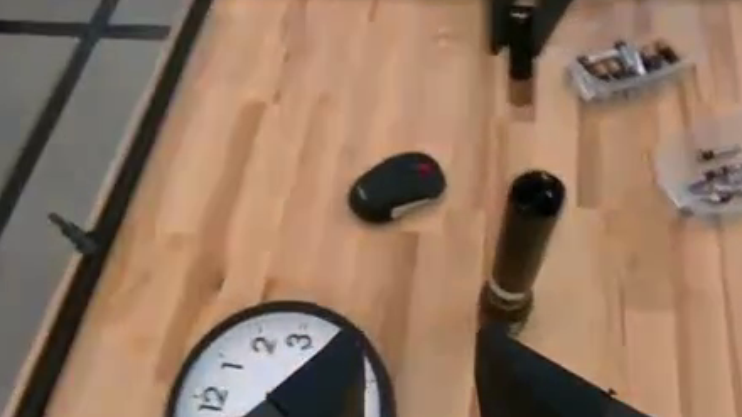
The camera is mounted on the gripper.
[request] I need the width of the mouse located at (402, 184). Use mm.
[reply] 61 mm.
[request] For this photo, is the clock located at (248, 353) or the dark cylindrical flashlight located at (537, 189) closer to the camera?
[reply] The dark cylindrical flashlight.
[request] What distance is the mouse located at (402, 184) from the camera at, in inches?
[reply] 22.9 in.
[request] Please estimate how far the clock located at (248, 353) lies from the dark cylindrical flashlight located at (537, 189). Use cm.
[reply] 31.1 cm.
